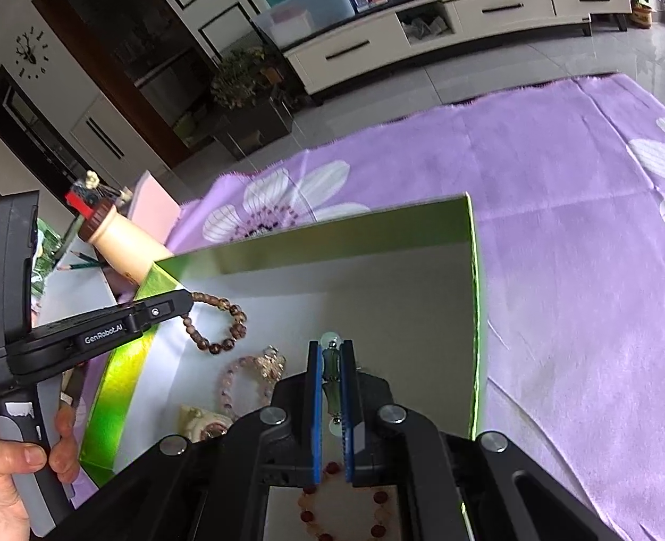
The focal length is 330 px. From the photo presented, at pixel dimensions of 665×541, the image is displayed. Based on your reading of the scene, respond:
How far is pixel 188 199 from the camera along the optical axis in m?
1.807

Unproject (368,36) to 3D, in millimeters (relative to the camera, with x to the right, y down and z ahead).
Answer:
(173, -1129, 1287)

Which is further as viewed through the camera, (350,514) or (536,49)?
(536,49)

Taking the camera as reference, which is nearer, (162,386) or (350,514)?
(350,514)

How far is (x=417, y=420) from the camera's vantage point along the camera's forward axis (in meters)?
0.077

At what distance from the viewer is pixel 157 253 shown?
37.9 cm

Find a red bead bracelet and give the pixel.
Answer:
(343,526)

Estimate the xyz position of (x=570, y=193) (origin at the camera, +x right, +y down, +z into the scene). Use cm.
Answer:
(18.2, -5.8, 19.6)

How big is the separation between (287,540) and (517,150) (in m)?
0.348

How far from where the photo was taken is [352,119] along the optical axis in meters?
1.398

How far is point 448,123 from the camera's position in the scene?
12.37 inches

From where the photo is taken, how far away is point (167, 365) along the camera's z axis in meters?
0.276

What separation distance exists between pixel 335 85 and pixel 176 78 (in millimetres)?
2210

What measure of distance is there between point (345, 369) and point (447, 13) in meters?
1.701

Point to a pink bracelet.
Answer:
[244, 380]

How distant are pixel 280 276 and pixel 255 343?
5.9cm

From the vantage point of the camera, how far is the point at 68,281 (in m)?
0.404

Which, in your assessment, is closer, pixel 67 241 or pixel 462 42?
pixel 67 241

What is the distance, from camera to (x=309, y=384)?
0.314 ft
